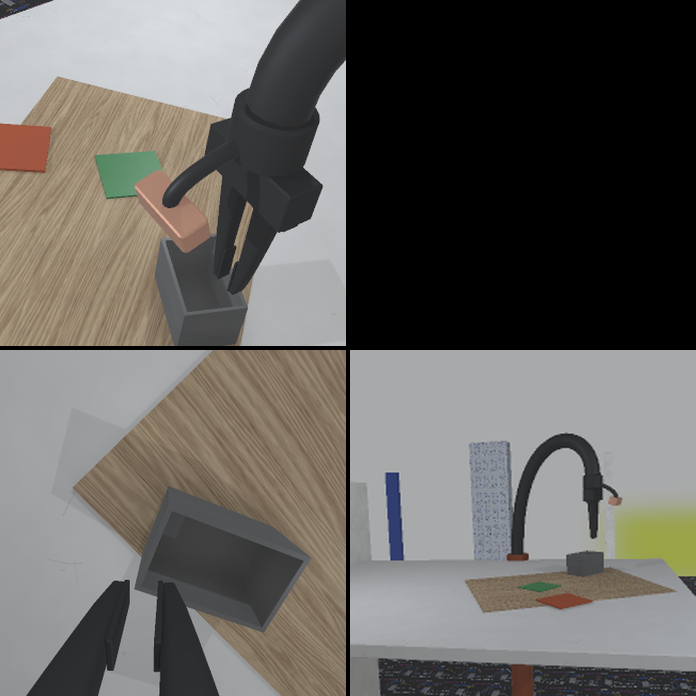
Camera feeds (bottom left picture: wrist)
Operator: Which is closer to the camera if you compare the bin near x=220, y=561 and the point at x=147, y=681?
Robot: the bin near x=220, y=561
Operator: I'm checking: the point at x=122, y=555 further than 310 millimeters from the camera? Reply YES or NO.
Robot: NO
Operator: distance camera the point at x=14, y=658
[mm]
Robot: 279 millimeters
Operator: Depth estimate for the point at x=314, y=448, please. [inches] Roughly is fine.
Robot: 8 inches
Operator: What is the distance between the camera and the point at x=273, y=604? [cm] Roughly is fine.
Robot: 18 centimeters
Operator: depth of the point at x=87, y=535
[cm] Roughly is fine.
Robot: 23 centimeters
